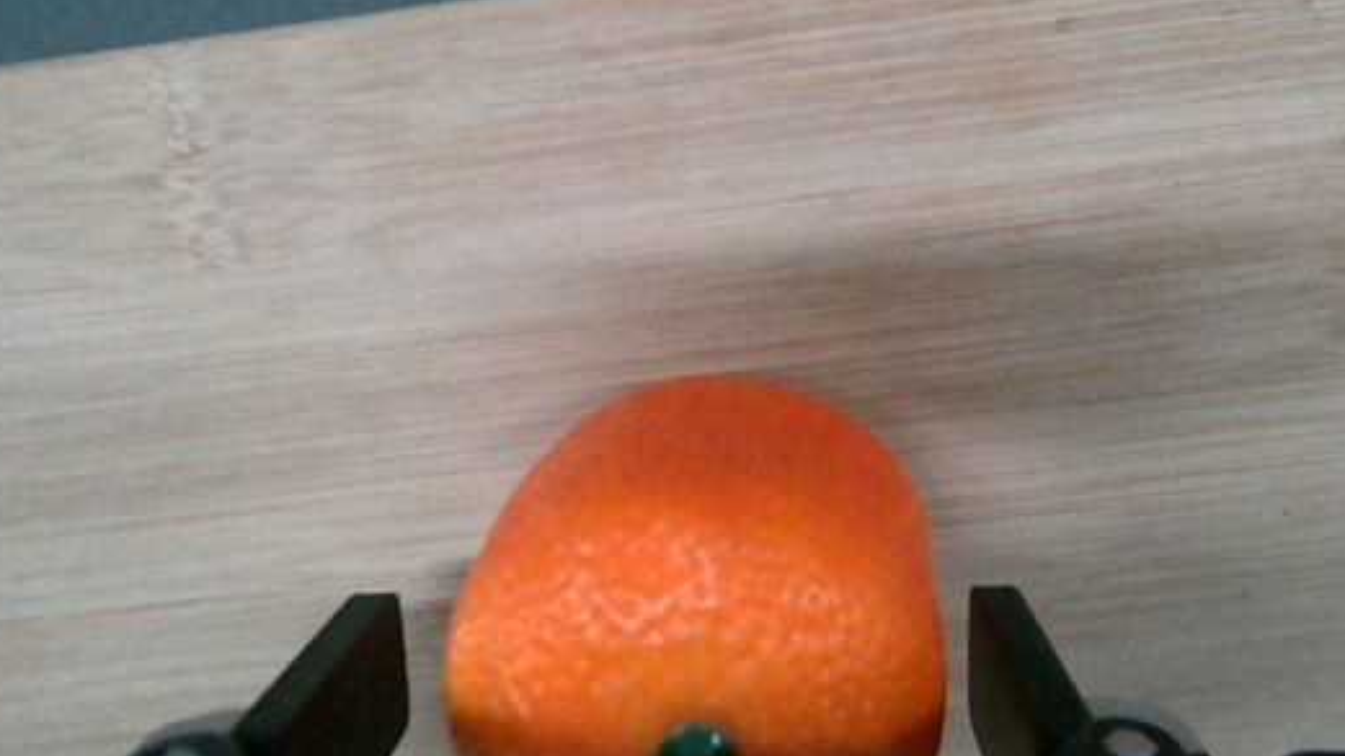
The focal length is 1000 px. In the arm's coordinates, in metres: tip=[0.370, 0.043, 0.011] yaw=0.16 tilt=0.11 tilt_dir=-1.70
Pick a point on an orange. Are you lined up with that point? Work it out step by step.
Orange: pixel (698, 617)
Where the gripper would land: (693, 639)
Error right in the image: about 0.006 m
Error up in the image: about 0.035 m
Image right, in the arm's axes = (cos(yaw), sin(yaw)) = (cos(0.16), sin(0.16)) = (0.987, 0.159)
Image up, in the arm's axes = (-sin(yaw), cos(yaw)) = (-0.159, 0.987)
Move = error right * image right + error up * image up = 0.006 * (0.987, 0.159) + 0.035 * (-0.159, 0.987) = (0.000, 0.035) m
New position = tip + move = (0.370, 0.043) + (0.000, 0.035) = (0.370, 0.078) m
Distance to move = sqrt(0.000^2 + 0.035^2) = 0.035 m
Lined up (within 0.02 m)? 0.035 >= 0.02, so no
